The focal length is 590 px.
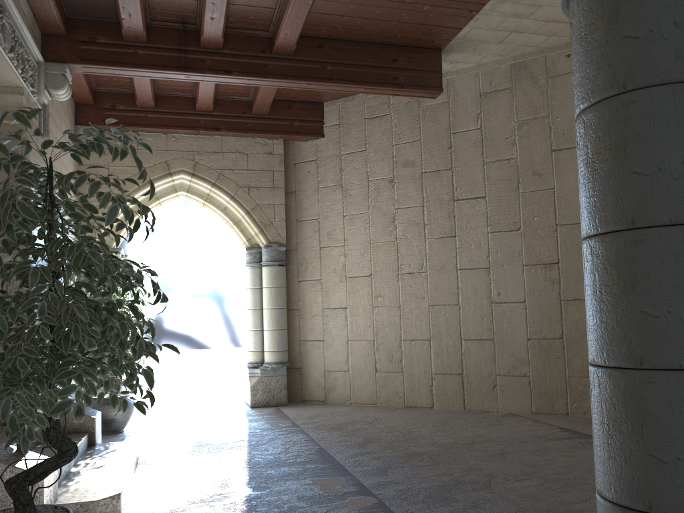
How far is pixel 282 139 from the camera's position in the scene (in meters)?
6.60

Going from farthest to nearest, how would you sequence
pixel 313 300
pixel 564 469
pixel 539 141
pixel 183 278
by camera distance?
pixel 183 278 > pixel 313 300 > pixel 539 141 > pixel 564 469

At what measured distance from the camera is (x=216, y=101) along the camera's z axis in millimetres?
6289

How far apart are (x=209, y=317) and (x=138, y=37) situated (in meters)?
4.22

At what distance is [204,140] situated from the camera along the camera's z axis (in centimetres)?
637

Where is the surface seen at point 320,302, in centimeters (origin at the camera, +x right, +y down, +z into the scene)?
(-23, 21, 653)

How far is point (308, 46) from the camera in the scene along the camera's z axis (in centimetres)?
504

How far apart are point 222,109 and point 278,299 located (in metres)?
2.12

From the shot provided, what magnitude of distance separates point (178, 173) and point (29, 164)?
445 centimetres

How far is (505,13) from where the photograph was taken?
15.7 feet

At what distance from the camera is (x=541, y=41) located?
17.4 feet

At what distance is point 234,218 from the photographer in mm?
6560

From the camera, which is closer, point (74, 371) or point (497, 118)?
point (74, 371)

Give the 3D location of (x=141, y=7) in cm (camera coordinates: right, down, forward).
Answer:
(-141, -196, 418)

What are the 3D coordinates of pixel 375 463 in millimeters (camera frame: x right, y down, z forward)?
(209, 1135, 3734)

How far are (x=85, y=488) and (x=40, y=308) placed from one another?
1618 millimetres

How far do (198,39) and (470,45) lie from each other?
239 centimetres

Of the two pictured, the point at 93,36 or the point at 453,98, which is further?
the point at 453,98

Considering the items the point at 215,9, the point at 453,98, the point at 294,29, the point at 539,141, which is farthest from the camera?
the point at 453,98

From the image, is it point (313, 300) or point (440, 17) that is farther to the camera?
point (313, 300)

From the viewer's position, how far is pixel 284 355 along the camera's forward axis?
6.43 meters

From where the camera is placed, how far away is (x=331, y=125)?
21.5 feet

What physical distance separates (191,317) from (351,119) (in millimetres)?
3498
